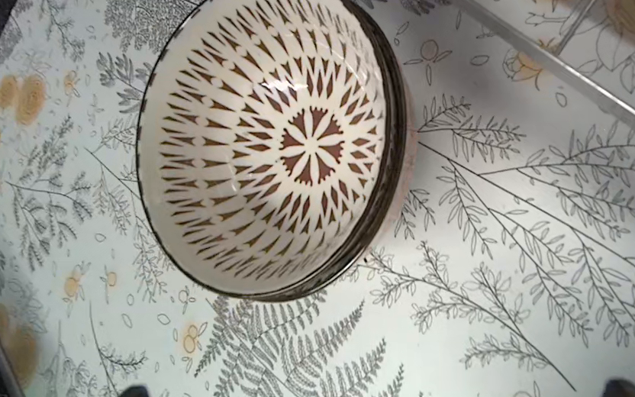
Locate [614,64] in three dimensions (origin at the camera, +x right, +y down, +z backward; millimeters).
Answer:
(117, -49, -184)

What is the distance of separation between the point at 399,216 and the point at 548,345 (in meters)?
0.078

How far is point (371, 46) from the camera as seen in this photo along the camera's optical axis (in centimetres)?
17.2

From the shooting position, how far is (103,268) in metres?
0.356

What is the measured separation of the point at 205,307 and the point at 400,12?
0.182 metres

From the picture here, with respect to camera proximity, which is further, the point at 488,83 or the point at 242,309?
the point at 242,309

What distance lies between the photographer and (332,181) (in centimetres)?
22.9

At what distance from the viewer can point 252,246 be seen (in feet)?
0.742

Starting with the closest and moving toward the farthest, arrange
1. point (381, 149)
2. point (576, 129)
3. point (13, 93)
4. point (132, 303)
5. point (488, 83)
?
point (381, 149)
point (576, 129)
point (488, 83)
point (132, 303)
point (13, 93)

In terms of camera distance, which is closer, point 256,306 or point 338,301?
point 338,301

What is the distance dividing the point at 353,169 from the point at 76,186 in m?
0.246

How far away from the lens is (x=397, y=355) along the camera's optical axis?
0.231 meters

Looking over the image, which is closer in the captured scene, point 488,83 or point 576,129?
point 576,129

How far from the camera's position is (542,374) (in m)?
0.195

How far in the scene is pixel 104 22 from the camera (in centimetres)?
38.9

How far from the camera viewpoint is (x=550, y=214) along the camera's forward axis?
7.72 inches

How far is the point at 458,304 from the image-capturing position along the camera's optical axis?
216 mm

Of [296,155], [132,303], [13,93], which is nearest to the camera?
[296,155]

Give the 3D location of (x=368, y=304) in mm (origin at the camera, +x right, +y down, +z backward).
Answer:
(25, 43, -241)

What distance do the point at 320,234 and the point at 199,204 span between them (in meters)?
0.056

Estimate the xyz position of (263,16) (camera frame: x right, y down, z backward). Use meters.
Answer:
(-0.022, -0.073, -0.216)

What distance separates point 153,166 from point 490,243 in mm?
145

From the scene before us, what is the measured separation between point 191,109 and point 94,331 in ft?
0.598
